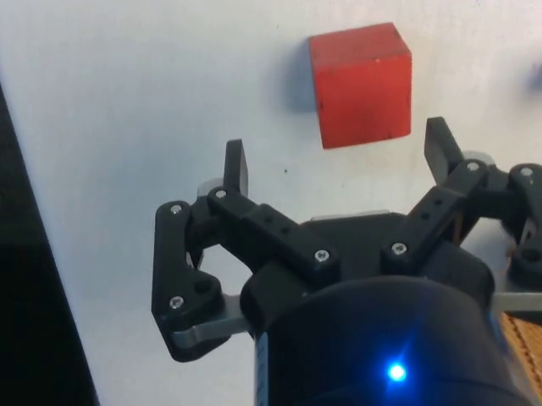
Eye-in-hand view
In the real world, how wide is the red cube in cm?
5.0 centimetres.

